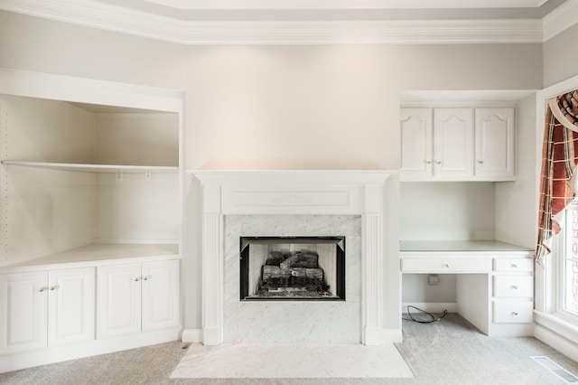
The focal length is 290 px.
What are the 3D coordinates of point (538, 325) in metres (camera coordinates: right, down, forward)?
(2.27, 1.21, 2.62)

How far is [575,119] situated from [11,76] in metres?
4.52

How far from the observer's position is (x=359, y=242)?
8.43ft

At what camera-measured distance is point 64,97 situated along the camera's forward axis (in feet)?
7.97

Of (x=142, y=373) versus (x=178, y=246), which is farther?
(x=178, y=246)

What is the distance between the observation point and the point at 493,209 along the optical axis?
3.20 meters

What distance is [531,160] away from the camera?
9.00 feet

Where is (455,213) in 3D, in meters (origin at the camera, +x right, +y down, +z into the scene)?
(1.85, 0.24, 3.20)

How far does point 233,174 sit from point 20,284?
1.81 meters

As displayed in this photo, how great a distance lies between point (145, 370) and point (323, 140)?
2.34m

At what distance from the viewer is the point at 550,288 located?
8.46 ft

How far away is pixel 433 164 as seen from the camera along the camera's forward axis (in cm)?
293

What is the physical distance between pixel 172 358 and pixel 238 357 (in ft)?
1.80

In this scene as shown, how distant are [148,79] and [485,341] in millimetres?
3816

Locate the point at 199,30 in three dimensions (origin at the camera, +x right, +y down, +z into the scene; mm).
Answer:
(-812, -1464, 2602)

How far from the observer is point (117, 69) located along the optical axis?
8.18 ft

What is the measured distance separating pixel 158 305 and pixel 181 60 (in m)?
2.23

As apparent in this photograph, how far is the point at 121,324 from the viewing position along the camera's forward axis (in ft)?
8.11

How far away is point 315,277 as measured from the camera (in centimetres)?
274

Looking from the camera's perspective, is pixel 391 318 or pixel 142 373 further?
pixel 391 318
